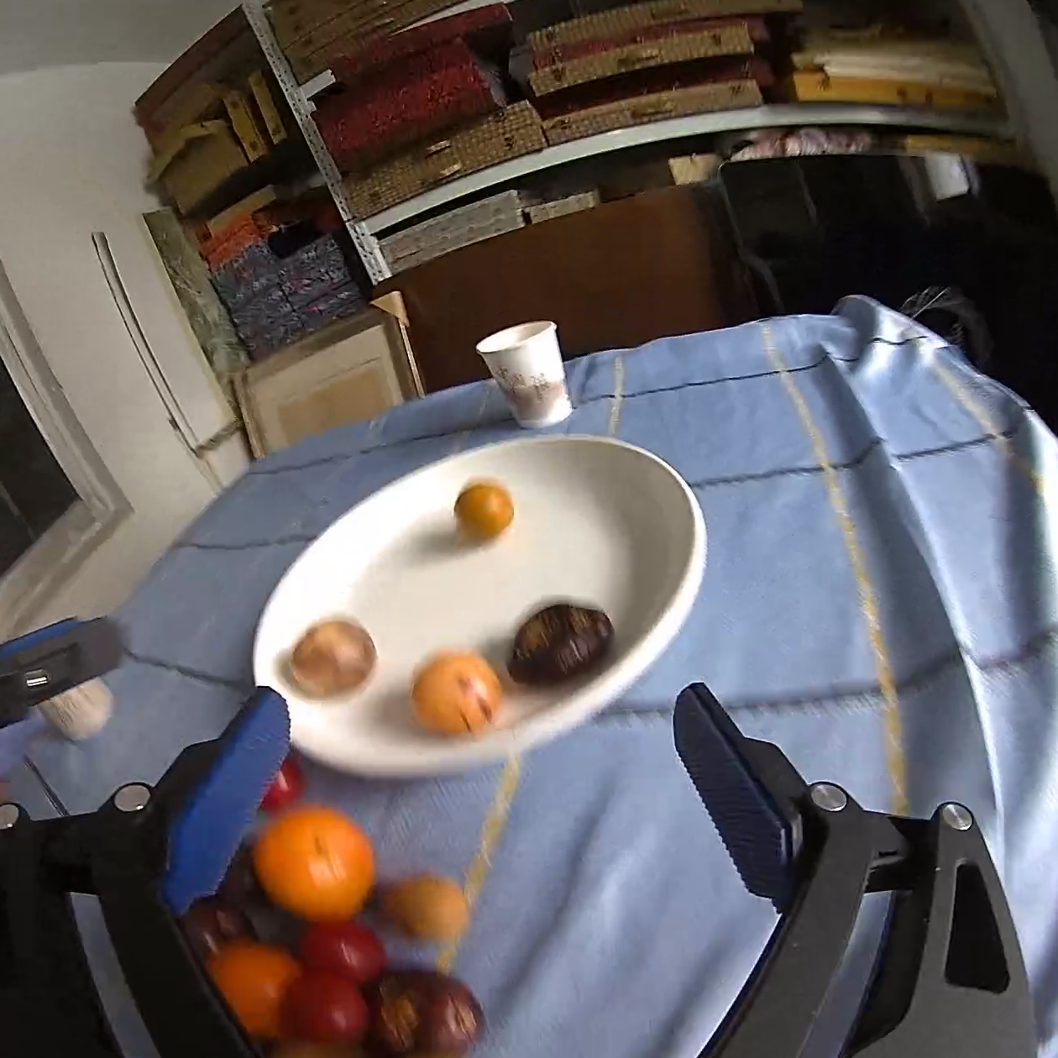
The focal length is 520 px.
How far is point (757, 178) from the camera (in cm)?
76.0
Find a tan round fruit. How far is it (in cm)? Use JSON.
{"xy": [332, 655], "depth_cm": 25.0}
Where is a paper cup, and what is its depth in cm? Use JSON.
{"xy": [527, 372], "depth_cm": 43.3}
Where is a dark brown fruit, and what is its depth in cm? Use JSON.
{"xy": [561, 642], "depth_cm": 21.4}
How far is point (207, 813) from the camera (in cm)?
7.1
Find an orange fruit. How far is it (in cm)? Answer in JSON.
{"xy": [483, 508], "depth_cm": 32.1}
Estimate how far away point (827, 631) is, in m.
0.193
